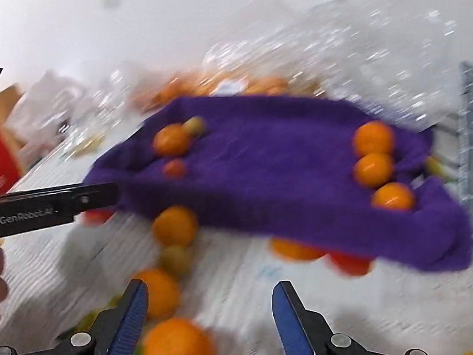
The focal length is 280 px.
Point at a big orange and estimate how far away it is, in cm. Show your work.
Pixel: (175, 226)
Edge pixels: (152, 225), (197, 225)
Apparent size = 197 - 152 = 45 px
Real size ~ 3.6 cm
Depth = focal length * real size / apparent size = 280 * 3.6 / 45 = 22.4 cm
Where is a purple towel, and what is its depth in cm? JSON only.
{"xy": [272, 163], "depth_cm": 28.2}
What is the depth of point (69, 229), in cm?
27.4
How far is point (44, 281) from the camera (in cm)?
22.4
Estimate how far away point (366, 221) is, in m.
0.169
